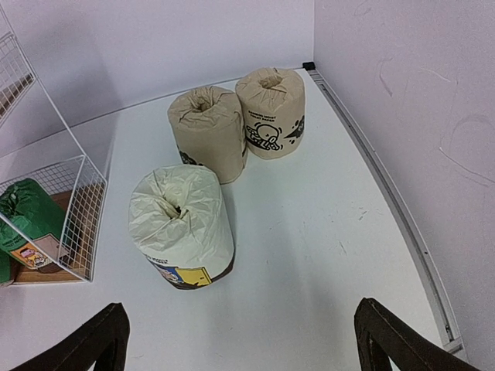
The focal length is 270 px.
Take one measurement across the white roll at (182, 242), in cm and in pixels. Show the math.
Real span ≈ 14.7 cm
Edges: (165, 167), (193, 287)
Apparent span = √((193 - 165)² + (287 - 167)²) = 123 px
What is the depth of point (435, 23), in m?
0.21
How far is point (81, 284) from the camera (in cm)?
34.2
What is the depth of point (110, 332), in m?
0.08
